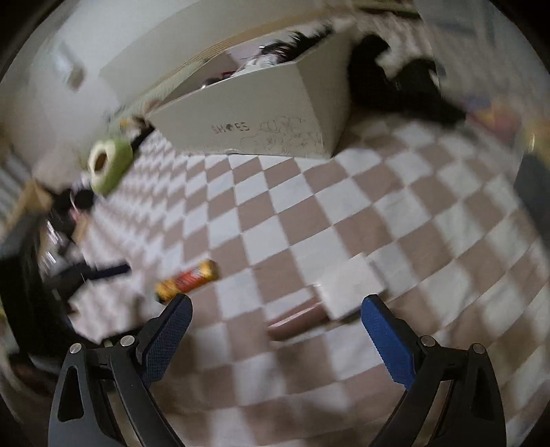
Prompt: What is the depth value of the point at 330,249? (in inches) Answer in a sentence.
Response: The estimated depth of the point at 330,249 from the camera is 6.4 in.

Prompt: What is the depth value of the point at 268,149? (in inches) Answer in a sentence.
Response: The estimated depth of the point at 268,149 from the camera is 9.7 in.

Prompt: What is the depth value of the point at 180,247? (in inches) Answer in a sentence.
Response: The estimated depth of the point at 180,247 from the camera is 9.2 in.

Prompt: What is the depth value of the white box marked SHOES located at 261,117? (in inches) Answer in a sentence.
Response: The estimated depth of the white box marked SHOES located at 261,117 from the camera is 7.7 in.

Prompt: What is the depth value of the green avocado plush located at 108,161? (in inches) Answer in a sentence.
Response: The estimated depth of the green avocado plush located at 108,161 from the camera is 15.8 in.

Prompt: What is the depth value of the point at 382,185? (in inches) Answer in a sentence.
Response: The estimated depth of the point at 382,185 from the camera is 6.6 in.

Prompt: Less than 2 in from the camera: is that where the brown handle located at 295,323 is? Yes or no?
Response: no

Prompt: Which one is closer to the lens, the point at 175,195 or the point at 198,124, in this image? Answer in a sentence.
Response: Looking at the point at 175,195 and the point at 198,124, the camera sits closer to the point at 198,124.

